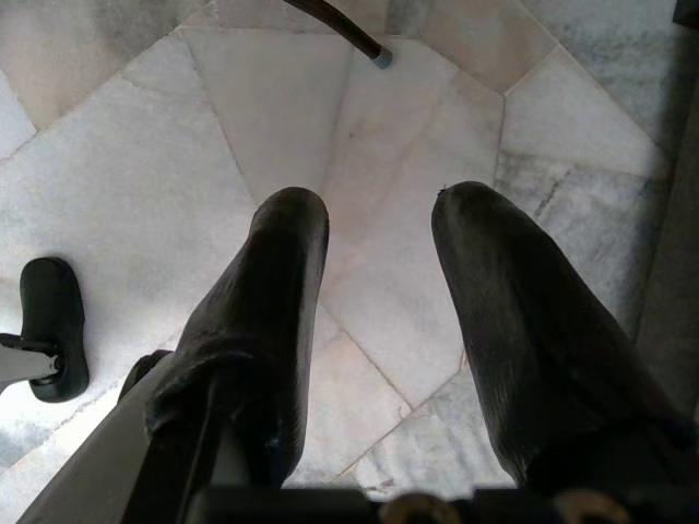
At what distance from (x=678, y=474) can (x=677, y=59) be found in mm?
855

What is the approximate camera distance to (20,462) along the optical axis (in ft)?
1.961

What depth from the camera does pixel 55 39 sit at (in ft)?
1.946

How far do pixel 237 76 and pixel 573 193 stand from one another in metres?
0.524

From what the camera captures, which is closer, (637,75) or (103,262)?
(103,262)

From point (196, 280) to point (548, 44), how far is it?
2.045 feet

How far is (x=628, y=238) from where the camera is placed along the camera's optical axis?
0.691 metres

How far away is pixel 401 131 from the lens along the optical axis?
64.3cm

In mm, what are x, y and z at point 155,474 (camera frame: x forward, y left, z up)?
(67, 29, -33)

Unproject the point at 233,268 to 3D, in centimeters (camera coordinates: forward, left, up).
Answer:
(8.5, 2.2, -0.2)

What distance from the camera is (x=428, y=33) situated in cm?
64.8

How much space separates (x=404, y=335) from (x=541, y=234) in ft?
1.959

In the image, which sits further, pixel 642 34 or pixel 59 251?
pixel 642 34

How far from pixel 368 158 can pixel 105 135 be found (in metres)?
0.359

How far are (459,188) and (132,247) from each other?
1.967ft

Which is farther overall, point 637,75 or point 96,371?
point 637,75

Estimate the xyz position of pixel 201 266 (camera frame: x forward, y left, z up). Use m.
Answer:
(0.613, 0.204, -0.016)

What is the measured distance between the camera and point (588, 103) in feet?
2.230

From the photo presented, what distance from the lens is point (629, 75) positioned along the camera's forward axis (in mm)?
688

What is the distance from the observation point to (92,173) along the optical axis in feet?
1.959

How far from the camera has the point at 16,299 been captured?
58.8 centimetres
